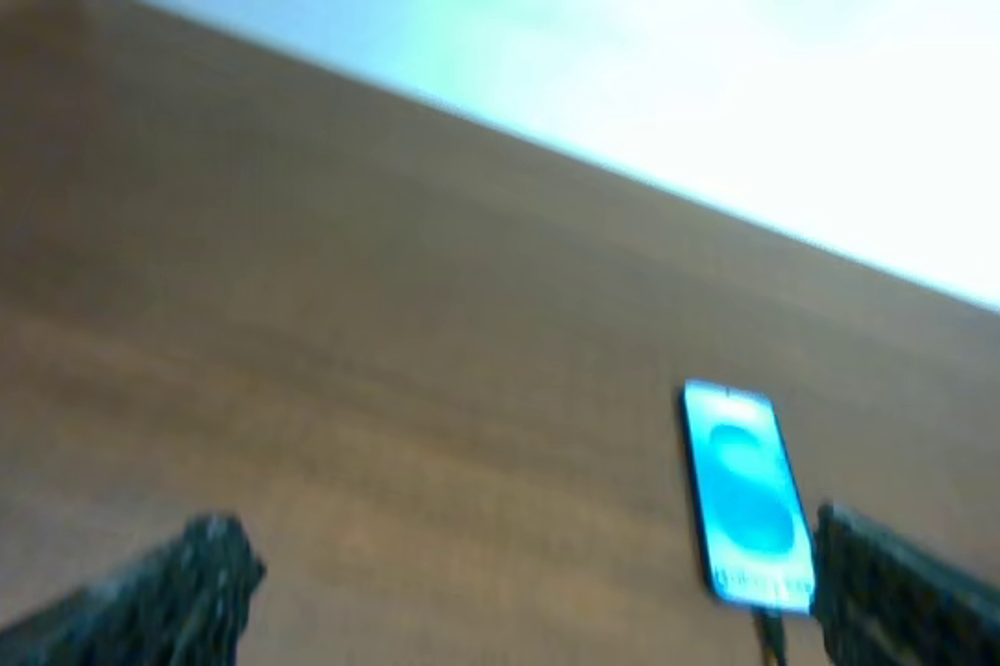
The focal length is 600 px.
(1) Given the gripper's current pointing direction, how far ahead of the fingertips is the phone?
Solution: Around 20 cm.
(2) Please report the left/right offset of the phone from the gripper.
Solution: 13 cm right.
